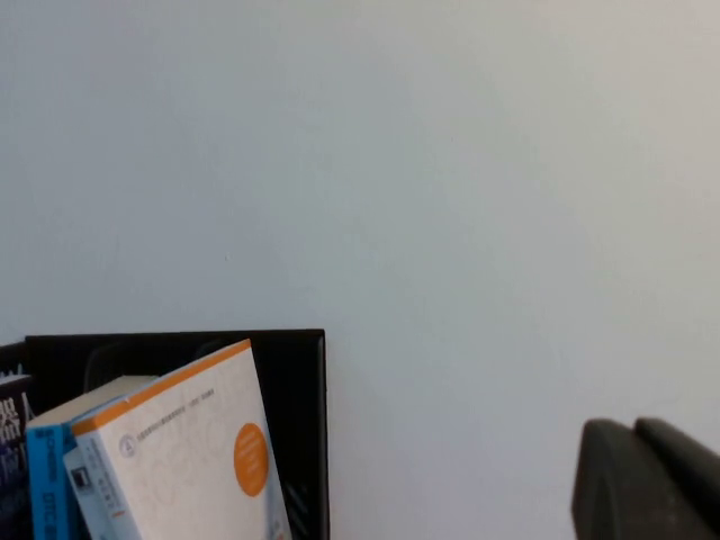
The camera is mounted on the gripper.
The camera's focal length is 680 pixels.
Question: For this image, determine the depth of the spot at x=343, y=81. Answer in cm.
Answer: 58.0 cm

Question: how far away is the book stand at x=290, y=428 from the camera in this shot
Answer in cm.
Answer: 56.8 cm

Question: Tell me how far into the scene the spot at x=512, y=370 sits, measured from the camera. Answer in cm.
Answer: 57.8 cm

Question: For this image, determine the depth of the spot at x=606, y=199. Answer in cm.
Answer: 56.2 cm

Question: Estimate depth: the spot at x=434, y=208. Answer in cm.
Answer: 57.7 cm

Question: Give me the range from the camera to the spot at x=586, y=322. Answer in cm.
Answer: 57.0 cm

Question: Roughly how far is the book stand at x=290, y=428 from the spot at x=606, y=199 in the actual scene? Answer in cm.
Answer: 32.1 cm

